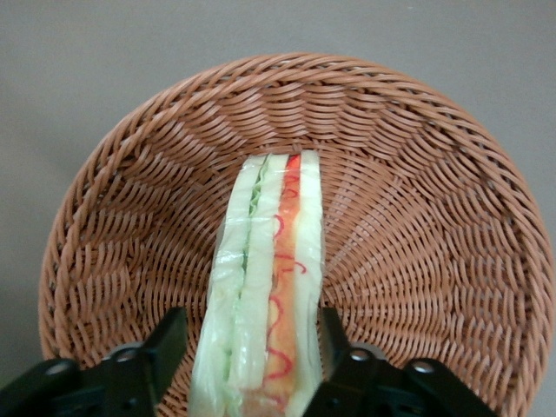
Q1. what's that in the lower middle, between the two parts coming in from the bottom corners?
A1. It's a sandwich in clear plastic wrap.

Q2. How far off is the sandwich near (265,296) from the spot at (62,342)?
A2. 13.4cm.

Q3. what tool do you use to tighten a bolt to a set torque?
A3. A torque wrench

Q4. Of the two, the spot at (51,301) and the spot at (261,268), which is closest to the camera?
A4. The spot at (261,268).

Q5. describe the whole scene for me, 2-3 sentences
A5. A round brown wicker basket sits on a plain grey surface. Inside it is a sandwich in clear wrap, with white bread, something green and an orange-red filling. Two black gripper fingers reach in from the bottom edge, one on each side of the sandwich.

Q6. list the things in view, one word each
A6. Basket, sandwich, gripper

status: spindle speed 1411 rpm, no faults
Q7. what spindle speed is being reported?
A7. 1411 rpm

